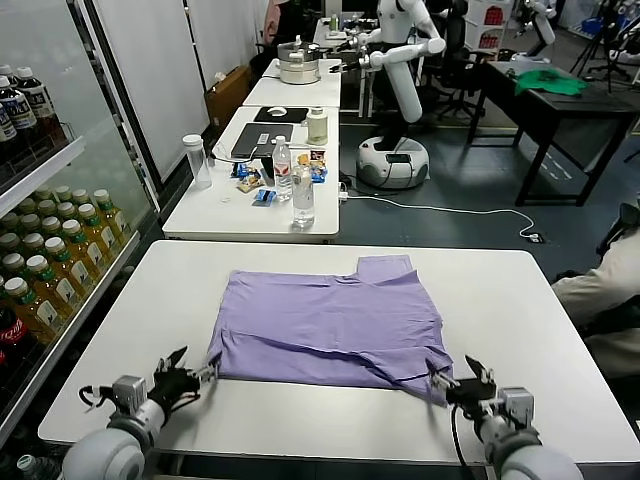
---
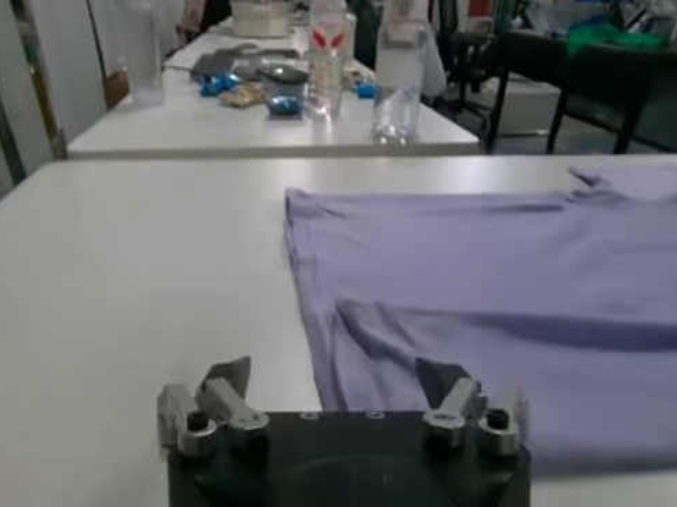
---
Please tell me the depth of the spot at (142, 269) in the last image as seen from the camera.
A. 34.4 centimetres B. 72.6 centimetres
A.
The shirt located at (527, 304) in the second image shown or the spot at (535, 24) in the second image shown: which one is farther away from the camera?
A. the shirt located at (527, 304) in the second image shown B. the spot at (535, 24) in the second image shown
B.
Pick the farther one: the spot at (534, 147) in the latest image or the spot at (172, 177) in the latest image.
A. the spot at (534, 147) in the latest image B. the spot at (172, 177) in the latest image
A.
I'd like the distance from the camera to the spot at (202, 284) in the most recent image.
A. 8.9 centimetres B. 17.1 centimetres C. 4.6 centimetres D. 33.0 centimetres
D.
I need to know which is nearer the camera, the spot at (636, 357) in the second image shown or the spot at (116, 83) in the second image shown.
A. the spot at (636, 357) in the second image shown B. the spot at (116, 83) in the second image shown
A.
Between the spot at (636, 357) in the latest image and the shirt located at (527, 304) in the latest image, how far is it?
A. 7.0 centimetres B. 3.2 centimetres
A.
